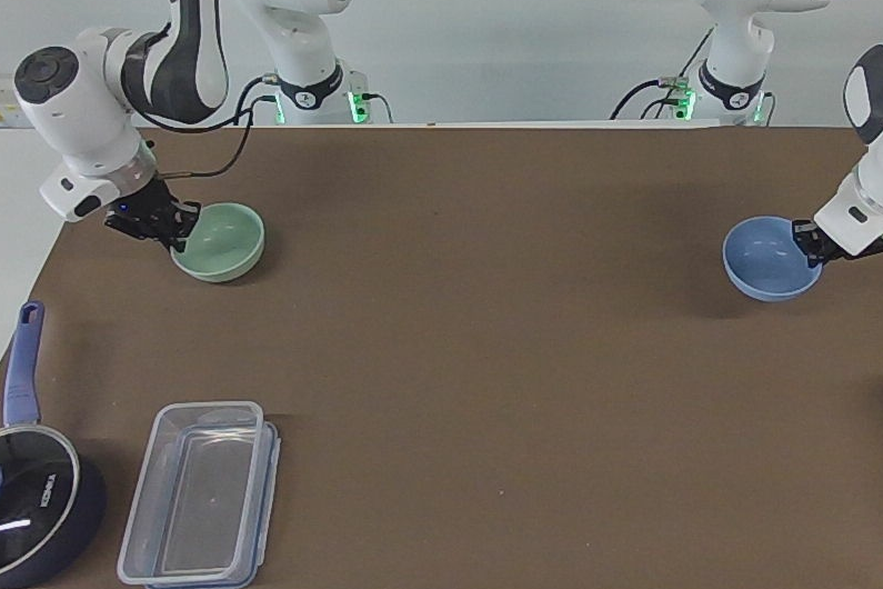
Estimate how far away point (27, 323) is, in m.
0.882
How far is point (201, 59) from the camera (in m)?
0.798
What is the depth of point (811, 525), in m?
0.850
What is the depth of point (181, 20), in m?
0.788
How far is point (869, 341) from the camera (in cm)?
100.1
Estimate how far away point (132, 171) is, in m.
0.837
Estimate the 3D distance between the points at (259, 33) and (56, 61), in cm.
49.0
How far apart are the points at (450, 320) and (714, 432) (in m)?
0.405
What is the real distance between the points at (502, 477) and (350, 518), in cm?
19.5
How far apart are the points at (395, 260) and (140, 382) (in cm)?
39.2
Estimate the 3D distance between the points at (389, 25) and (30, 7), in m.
0.876
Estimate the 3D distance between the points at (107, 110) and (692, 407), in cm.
81.4
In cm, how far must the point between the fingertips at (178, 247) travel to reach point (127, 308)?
11.4
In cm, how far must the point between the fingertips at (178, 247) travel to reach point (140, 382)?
20.9
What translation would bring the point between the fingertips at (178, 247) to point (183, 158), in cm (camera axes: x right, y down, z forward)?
-6.9, -15.8, 15.6
